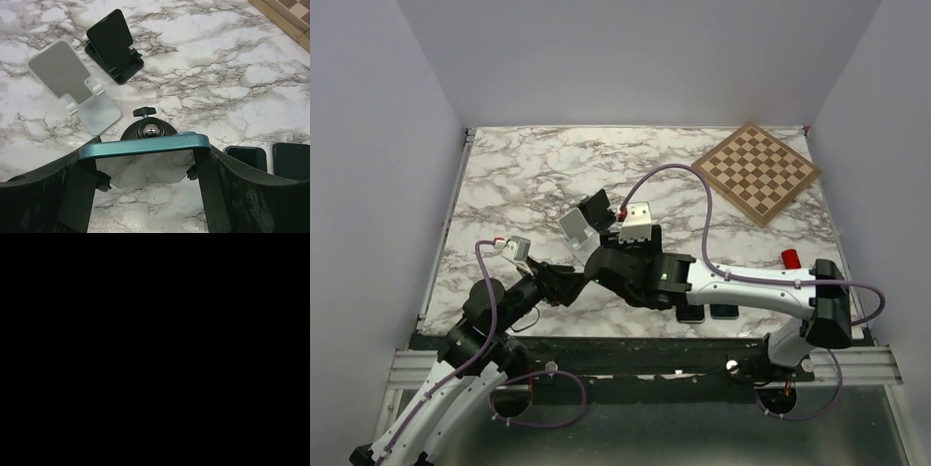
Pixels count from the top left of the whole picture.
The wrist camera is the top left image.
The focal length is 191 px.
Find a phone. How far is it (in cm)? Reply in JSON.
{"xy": [146, 144], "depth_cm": 9.5}
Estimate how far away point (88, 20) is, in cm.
41.9
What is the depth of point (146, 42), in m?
0.403
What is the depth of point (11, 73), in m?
0.383
